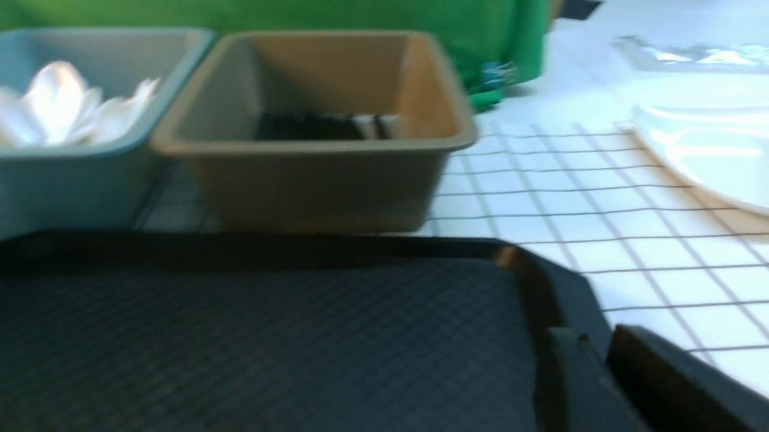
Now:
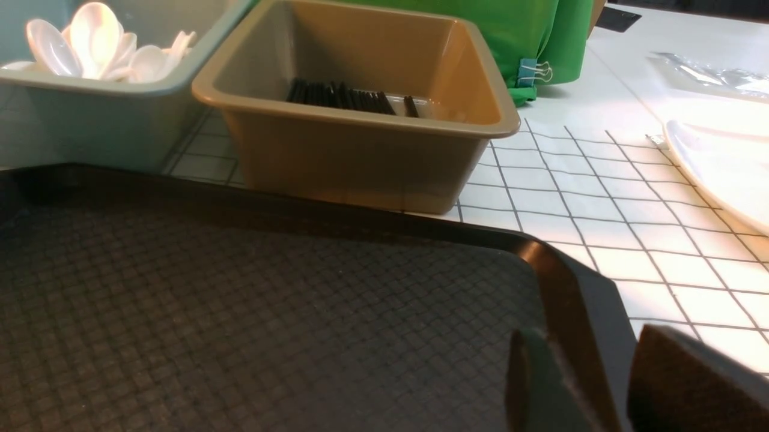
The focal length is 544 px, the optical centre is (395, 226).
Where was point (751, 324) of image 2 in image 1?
[729, 299]
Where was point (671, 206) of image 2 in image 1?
[643, 190]
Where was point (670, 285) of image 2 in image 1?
[647, 271]
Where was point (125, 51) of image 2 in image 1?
[88, 109]
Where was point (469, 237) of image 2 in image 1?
[443, 250]
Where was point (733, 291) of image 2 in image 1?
[709, 268]
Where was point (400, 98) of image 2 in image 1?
[367, 118]
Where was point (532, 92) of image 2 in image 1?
[496, 95]
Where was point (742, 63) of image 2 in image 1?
[704, 34]
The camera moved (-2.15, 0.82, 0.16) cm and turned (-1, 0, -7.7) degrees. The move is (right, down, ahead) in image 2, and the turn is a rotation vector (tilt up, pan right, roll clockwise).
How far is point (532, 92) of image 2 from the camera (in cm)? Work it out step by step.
In image 1: (496, 95)
Lens distortion: small
Corrected for the turn = (496, 95) rotated by (1, 0, 7.7) degrees = (514, 100)
Shift in x = 514 - 532 = -18 px
Pixels from centre = 514 - 395 = 119 px
Depth = (focal length * move right - pixels from centre * move ahead) / shift = (544 * (-2.15) - 119 * 0.16) / (-18) = (-1169.6 - 19.04) / (-18) = -1188.64 / (-18) = 66.0 cm
